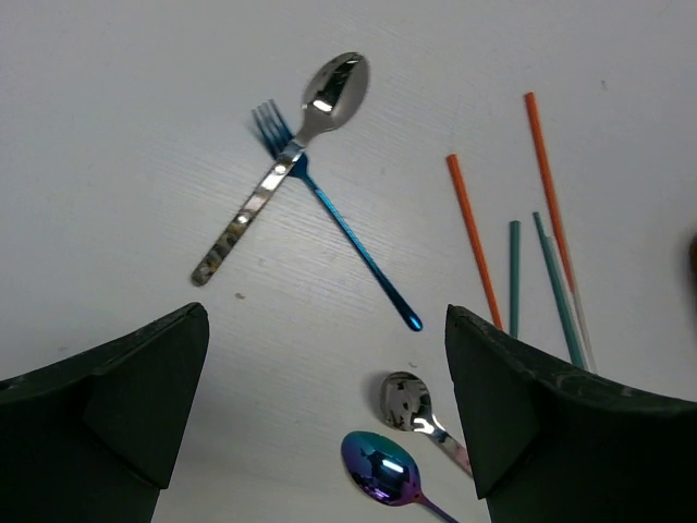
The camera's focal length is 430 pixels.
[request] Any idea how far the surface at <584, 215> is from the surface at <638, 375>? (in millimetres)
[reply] 167 mm
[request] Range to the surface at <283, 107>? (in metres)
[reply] 0.334 m
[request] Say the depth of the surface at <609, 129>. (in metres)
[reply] 0.423 m
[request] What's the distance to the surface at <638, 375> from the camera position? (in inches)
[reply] 16.4 in
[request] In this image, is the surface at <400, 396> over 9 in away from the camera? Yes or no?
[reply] Yes
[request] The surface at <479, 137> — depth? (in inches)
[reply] 15.0 in
